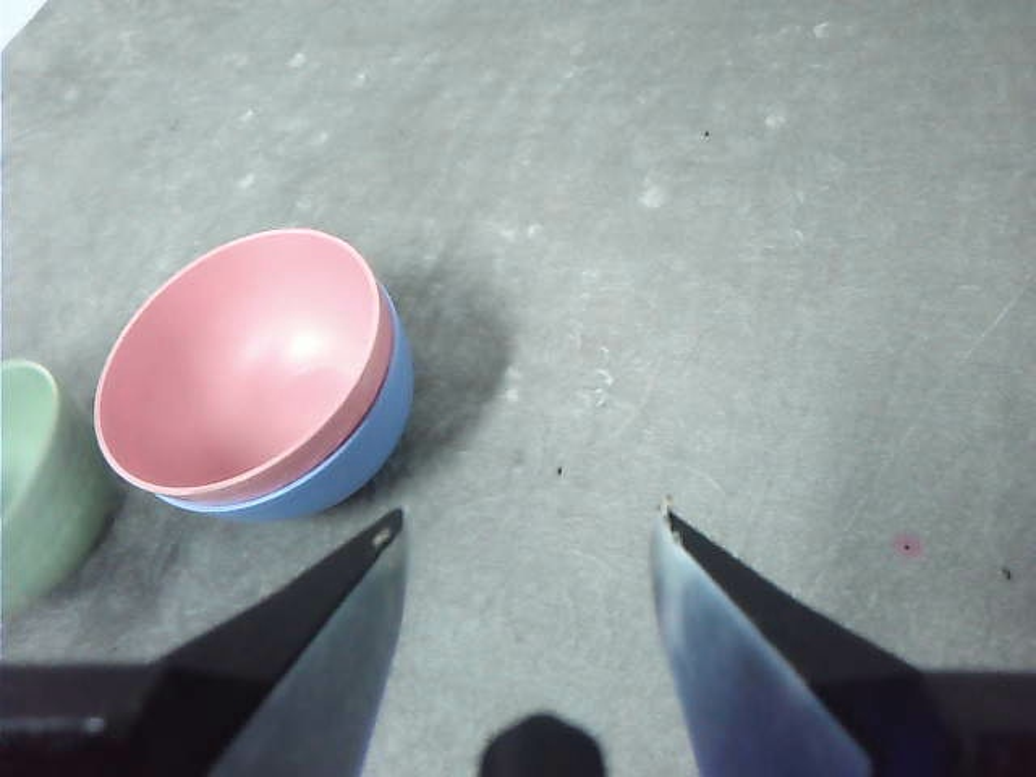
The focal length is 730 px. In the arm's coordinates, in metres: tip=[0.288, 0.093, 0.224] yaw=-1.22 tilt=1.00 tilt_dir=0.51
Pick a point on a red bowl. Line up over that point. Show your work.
Red bowl: at (243, 358)
Spot straight below the gripper: (647, 733)
Error right in the image: about -0.207 m
Error up in the image: about 0.194 m
Image right, in the arm's axes = (cos(yaw), sin(yaw)) = (cos(-1.22), sin(-1.22)) = (0.344, -0.939)
Image up, in the arm's axes = (-sin(yaw), cos(yaw)) = (0.939, 0.344)
Move = error right * image right + error up * image up = -0.207 * (0.344, -0.939) + 0.194 * (0.939, 0.344) = (0.111, 0.261) m
New position = tip + move = (0.288, 0.093) + (0.111, 0.261) = (0.399, 0.354) m
Length of the move = sqrt(0.111^2 + 0.261^2) = 0.284 m
Lined up before the move (within 0.02 m)? 0.284 >= 0.02, so no
